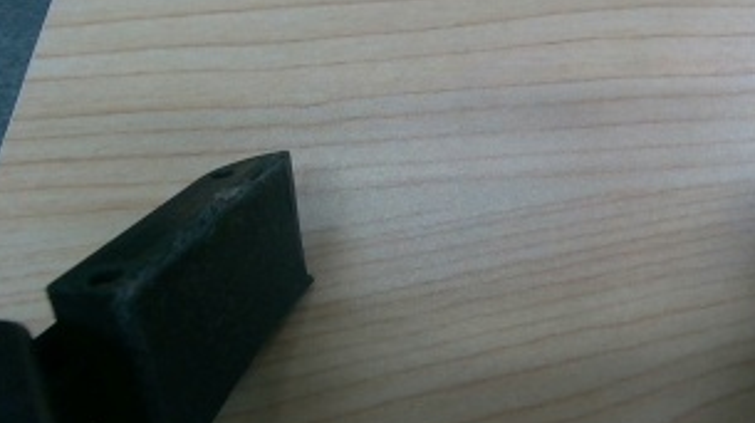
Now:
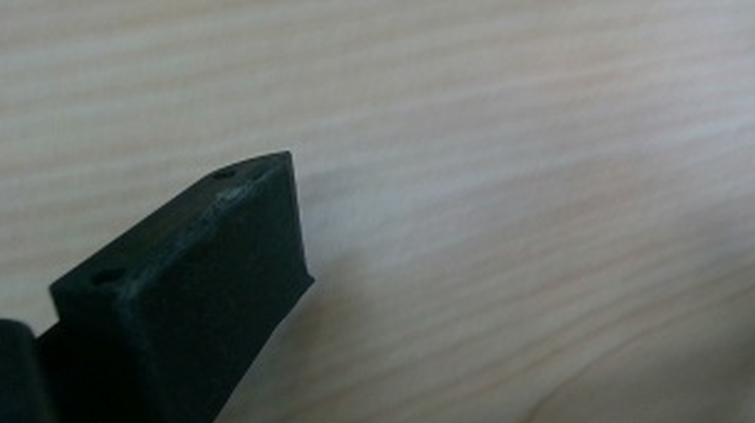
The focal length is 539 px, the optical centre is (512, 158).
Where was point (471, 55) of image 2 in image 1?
[590, 50]
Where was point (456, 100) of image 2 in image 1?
[570, 97]
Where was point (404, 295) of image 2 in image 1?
[496, 300]
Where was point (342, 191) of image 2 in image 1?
[442, 179]
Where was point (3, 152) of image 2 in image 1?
[117, 90]
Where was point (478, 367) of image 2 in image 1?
[567, 391]
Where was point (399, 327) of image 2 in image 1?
[488, 334]
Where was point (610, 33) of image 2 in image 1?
[744, 45]
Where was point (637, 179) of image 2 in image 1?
out of view
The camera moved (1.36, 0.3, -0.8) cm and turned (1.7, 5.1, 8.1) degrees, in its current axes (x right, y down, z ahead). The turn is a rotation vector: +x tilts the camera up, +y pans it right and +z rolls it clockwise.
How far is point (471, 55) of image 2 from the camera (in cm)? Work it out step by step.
Same point in image 1: (590, 50)
Lens distortion: small
Corrected for the turn = (590, 50) rotated by (-1.7, -5.1, -8.1) degrees = (527, 61)
Parallax in x = 527 - 471 = 56 px
Pixels from centre = 527 - 512 = 15 px
Depth = (focal length · move right - pixels from centre · move ahead) / parallax = (539 · 1.36 - 15 · (-0.8)) / 56 = (733.04 - (-12)) / 56 = 745.04 / 56 = 13.3 cm
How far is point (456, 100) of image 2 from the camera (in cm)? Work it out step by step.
Same point in image 1: (570, 97)
Lens distortion: small
Corrected for the turn = (570, 97) rotated by (-1.7, -5.1, -8.1) degrees = (514, 109)
Parallax in x = 514 - 456 = 58 px
Pixels from centre = 514 - 512 = 2 px
Depth = (focal length · move right - pixels from centre · move ahead) / parallax = (539 · 1.36 - 2 · (-0.8)) / 58 = (733.04 - (-1.6)) / 58 = 734.64 / 58 = 12.7 cm
